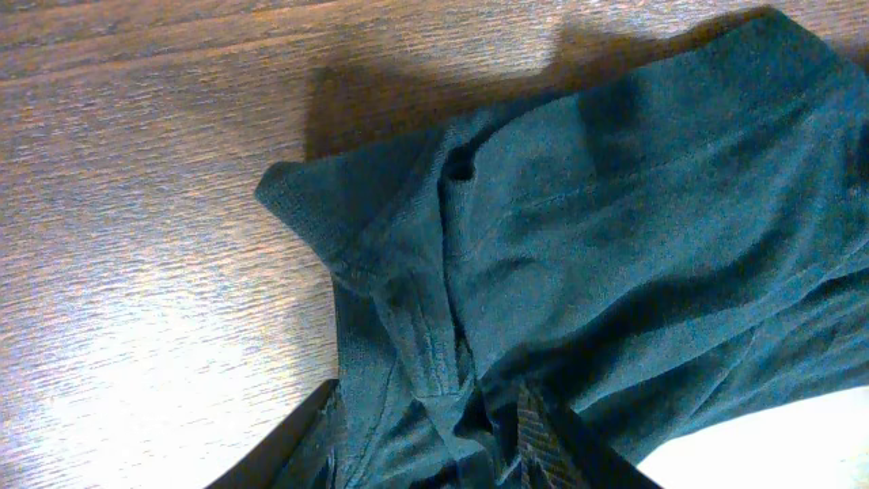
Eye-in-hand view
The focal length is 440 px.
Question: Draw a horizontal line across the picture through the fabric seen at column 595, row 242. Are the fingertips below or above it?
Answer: Below

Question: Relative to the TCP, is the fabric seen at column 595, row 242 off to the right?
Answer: Yes

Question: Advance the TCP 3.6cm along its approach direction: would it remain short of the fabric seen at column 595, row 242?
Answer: Yes

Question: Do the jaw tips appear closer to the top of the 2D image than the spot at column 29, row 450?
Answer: Yes

